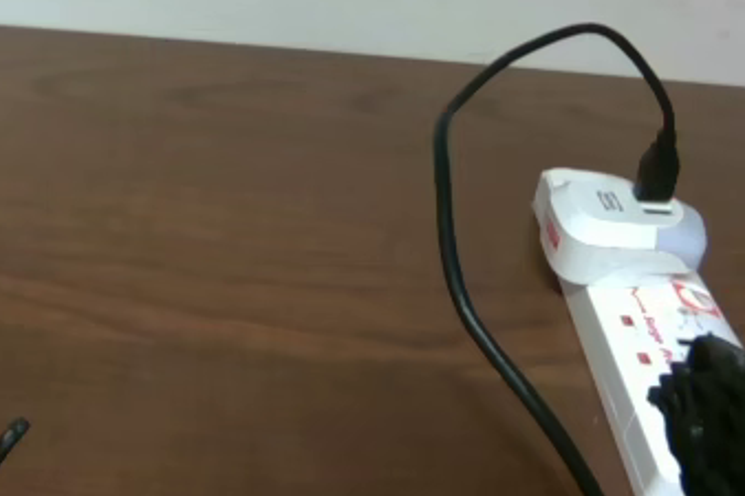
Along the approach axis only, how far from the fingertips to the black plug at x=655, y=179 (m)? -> It's 0.23 m.
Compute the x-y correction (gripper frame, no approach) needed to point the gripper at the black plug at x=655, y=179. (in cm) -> Shift 17 cm right and 8 cm down.
